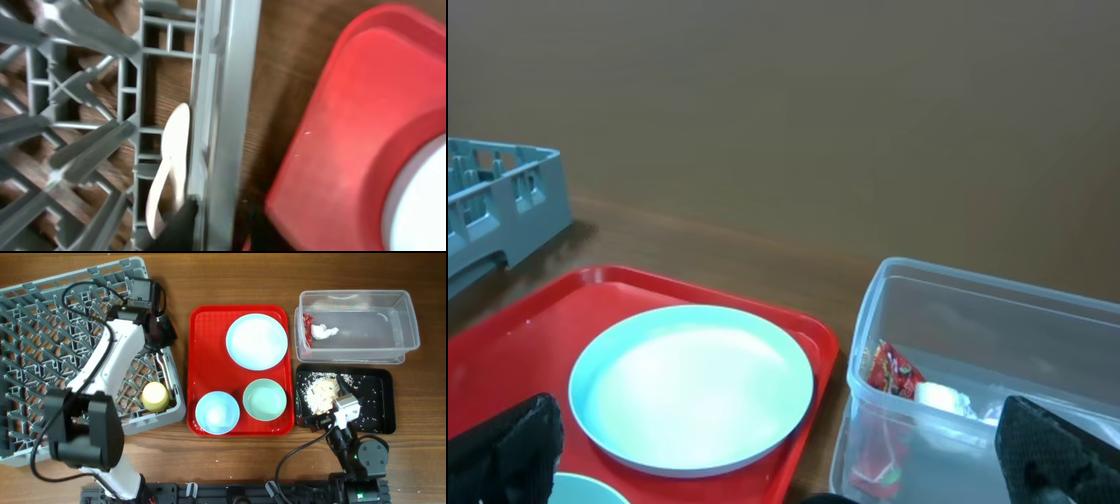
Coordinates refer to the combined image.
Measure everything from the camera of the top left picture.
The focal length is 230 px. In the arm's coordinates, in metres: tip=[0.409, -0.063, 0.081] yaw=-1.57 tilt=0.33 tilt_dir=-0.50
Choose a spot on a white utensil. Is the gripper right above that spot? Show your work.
White utensil: at (174, 151)
Spot straight below the gripper: (221, 205)
Error right in the image: about -0.020 m
Error up in the image: about 0.015 m
Image right, in the arm's axes = (cos(yaw), sin(yaw)) = (cos(-1.57), sin(-1.57)) = (0.001, -1.000)
Image up, in the arm's axes = (-sin(yaw), cos(yaw)) = (1.000, 0.001)
Move = error right * image right + error up * image up = -0.020 * (0.001, -1.000) + 0.015 * (1.000, 0.001) = (0.015, 0.020) m
New position = tip + move = (0.409, -0.063) + (0.015, 0.020) = (0.424, -0.043) m
Length of the move = sqrt(0.015^2 + 0.020^2) = 0.025 m
Lined up (within 0.02 m)? 0.025 >= 0.02, so no
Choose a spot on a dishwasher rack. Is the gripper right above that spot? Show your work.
Dishwasher rack: at (231, 82)
Spot straight below the gripper: (221, 205)
Error right in the image: about -0.002 m
Error up in the image: about 0.050 m
Image right, in the arm's axes = (cos(yaw), sin(yaw)) = (cos(-1.57), sin(-1.57)) = (0.001, -1.000)
Image up, in the arm's axes = (-sin(yaw), cos(yaw)) = (1.000, 0.001)
Move = error right * image right + error up * image up = -0.002 * (0.001, -1.000) + 0.050 * (1.000, 0.001) = (0.050, 0.002) m
New position = tip + move = (0.409, -0.063) + (0.050, 0.002) = (0.459, -0.061) m
Length of the move = sqrt(0.050^2 + 0.002^2) = 0.050 m
Lined up (within 0.02 m)? 0.050 >= 0.02, so no
